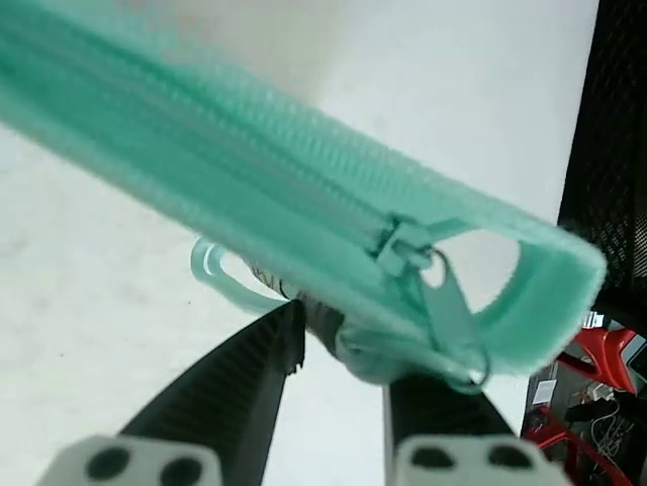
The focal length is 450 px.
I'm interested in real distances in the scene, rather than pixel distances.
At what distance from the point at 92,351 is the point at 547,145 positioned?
351mm

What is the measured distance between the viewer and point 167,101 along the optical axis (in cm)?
9.1

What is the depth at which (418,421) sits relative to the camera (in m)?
0.091

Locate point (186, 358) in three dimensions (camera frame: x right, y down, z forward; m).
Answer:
(-0.096, 0.076, 0.301)

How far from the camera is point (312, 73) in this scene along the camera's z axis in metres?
0.265

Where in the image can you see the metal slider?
(404,243)

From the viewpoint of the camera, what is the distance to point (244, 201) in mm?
92

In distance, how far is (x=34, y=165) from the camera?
22.5cm

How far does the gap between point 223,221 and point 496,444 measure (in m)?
0.065

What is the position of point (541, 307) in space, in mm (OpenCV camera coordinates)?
(49, 15, 107)

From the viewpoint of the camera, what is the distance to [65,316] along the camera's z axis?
25.9 cm

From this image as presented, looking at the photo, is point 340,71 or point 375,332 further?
point 340,71

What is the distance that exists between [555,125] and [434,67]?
0.123 meters

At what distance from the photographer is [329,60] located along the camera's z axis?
266 millimetres

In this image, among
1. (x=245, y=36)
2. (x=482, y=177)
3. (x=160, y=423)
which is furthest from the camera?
(x=482, y=177)

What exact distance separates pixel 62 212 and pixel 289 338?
178 mm

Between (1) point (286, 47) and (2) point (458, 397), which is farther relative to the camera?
(1) point (286, 47)

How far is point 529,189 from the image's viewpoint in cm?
36.6
